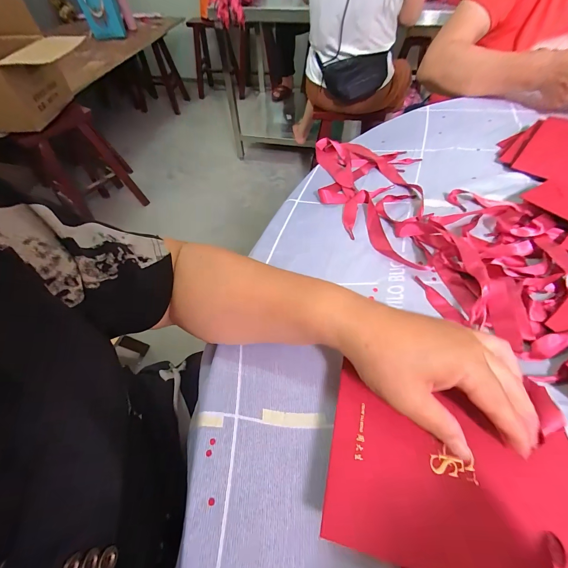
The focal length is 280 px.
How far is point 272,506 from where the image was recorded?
0.712 feet

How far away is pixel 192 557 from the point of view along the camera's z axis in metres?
0.203

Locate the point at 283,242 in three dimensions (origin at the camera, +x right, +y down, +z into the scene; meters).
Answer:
(0.000, -0.059, 0.396)

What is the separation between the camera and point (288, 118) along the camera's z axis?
2.030m

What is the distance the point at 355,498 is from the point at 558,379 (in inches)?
8.80

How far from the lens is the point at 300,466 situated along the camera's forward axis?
0.758ft

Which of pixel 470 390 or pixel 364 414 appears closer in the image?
pixel 470 390

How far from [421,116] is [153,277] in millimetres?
628

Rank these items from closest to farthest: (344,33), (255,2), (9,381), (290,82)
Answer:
(9,381) < (344,33) < (255,2) < (290,82)

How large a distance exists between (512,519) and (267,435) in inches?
6.99

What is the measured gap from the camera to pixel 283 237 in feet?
1.308

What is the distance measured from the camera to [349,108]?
126.5cm

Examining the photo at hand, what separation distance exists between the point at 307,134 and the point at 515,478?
179.7 centimetres

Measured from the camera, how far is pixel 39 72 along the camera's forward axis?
1.161 metres

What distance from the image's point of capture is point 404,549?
179 mm

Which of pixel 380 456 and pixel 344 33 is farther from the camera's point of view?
pixel 344 33

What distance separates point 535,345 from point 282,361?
0.823 feet

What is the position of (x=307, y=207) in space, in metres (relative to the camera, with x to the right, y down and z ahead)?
(0.035, -0.115, 0.420)

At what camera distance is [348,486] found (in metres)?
0.202

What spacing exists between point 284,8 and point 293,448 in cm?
190.6

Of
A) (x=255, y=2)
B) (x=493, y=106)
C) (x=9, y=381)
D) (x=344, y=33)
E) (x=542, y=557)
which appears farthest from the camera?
(x=255, y=2)

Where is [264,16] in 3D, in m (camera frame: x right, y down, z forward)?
(-0.099, -1.374, 1.424)
